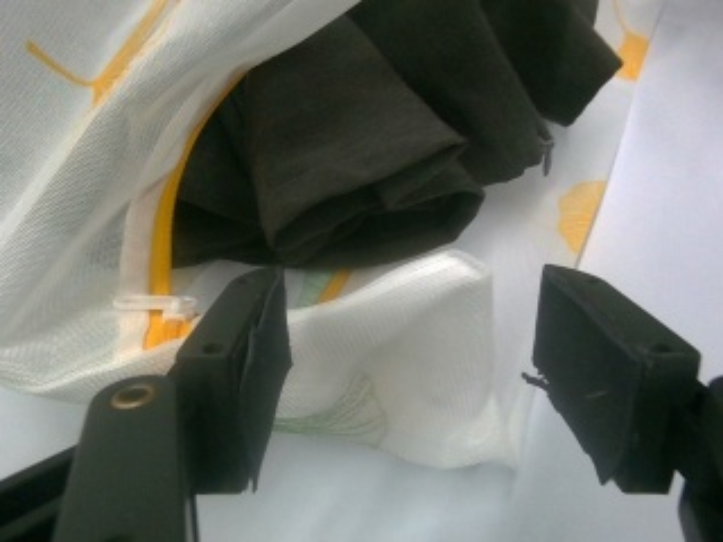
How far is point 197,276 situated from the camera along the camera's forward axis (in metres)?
0.194

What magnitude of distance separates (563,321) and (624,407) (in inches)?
0.85

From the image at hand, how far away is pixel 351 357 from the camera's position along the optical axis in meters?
0.125

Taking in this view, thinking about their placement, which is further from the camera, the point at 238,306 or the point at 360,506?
the point at 360,506

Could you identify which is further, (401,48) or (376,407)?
(401,48)

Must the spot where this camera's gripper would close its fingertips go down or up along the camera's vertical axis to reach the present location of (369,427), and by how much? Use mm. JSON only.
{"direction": "down", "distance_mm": 48}

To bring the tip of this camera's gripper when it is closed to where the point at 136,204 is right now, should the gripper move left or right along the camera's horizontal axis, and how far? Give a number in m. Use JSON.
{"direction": "left", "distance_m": 0.062}

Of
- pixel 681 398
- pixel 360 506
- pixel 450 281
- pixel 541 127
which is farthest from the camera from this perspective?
pixel 541 127

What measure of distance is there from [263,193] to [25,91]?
0.068 meters

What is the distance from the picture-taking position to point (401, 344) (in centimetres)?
12.0

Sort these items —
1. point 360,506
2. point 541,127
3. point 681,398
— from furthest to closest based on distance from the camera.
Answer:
point 541,127 > point 360,506 > point 681,398

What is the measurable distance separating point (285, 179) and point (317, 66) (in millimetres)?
44

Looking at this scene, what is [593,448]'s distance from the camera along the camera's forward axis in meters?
0.082

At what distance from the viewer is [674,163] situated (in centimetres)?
24.4

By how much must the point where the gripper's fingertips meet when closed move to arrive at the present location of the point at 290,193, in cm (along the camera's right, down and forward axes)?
(-3.3, -2.7, 4.6)

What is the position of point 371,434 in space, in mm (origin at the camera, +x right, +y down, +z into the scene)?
(3, 54, 160)

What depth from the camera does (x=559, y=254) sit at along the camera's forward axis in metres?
0.216

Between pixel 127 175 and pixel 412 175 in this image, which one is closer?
pixel 127 175

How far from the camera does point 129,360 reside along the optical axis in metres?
0.129

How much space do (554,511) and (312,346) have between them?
4.40 inches

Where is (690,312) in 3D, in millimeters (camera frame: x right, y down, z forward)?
(139, 18, 205)

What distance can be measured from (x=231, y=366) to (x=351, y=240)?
127mm

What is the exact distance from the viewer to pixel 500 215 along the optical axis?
0.225m

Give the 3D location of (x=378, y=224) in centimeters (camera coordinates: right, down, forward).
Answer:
(0.7, -1.8, 19.1)

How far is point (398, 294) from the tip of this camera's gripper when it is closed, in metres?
0.007

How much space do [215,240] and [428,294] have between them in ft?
0.355

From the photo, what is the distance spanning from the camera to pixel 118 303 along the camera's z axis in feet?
0.421
